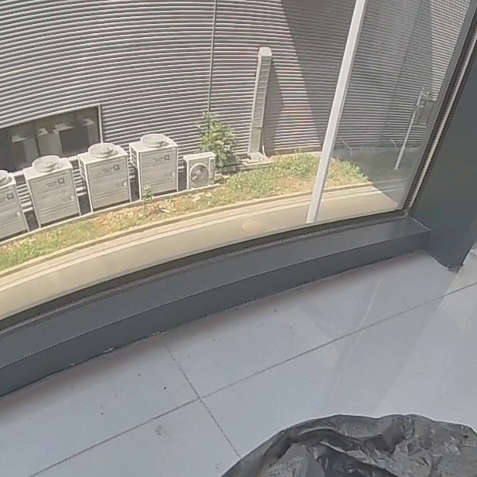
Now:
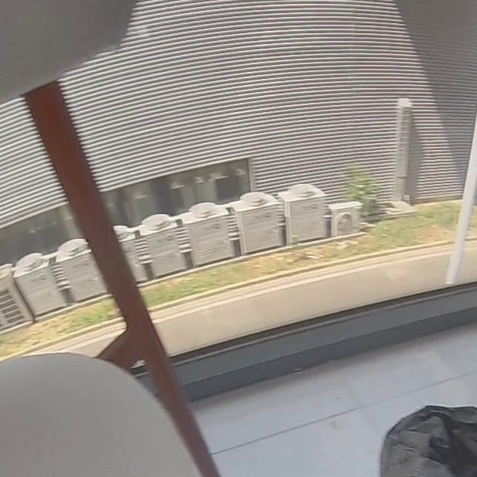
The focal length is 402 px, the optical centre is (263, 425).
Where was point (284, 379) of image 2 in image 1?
[88, 366]
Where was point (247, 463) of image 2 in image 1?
out of view
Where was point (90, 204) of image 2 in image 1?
moved
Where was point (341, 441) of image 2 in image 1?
[172, 455]
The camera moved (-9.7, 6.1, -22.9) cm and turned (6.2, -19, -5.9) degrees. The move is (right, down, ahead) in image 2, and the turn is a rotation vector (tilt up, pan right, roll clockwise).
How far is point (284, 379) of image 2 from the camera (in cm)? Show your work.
Same point in image 1: (88, 366)
Lens distortion: too large to triangulate
Depth ≈ 84.9 cm
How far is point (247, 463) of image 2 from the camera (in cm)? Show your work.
Same point in image 1: out of view, so can't triangulate
Depth ≈ 72.7 cm
